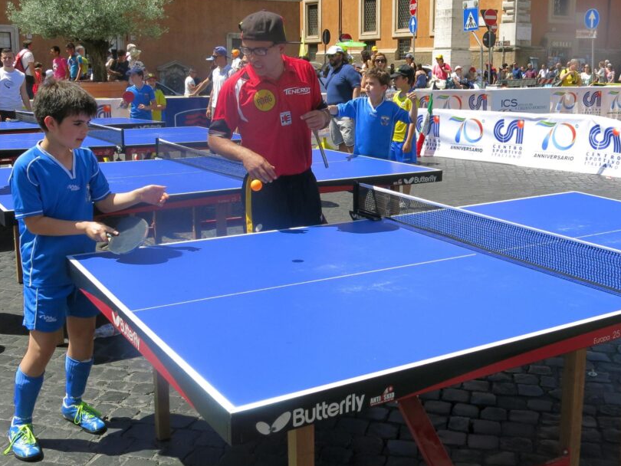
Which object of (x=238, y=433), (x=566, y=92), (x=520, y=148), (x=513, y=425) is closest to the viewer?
(x=238, y=433)

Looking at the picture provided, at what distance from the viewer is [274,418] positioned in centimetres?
223

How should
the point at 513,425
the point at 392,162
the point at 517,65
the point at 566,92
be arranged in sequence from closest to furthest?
the point at 513,425, the point at 392,162, the point at 566,92, the point at 517,65

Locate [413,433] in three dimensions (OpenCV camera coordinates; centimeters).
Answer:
(45, 88, 331)

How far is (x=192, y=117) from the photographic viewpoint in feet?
51.5

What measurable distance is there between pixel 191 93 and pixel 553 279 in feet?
59.2

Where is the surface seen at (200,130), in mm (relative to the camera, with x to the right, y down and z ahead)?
(-1658, -1551, 11361)

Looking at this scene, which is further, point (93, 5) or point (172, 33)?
point (172, 33)

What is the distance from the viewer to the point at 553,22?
37113 mm

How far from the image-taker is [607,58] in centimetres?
3888

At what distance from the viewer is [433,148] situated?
56.1ft

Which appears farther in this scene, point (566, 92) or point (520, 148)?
point (566, 92)

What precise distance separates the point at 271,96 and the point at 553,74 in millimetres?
31360

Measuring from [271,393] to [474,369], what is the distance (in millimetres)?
743

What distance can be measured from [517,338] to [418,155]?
45.9 feet

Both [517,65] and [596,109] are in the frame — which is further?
[517,65]

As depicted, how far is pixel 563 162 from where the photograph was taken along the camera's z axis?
14.6 meters

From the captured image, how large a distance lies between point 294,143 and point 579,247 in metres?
1.91

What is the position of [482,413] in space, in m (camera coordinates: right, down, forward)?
(1.08, 1.13, 4.69)

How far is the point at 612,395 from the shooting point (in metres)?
4.83

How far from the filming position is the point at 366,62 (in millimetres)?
19281

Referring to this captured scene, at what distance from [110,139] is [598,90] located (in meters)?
17.3

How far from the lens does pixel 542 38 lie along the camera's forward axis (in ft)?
121
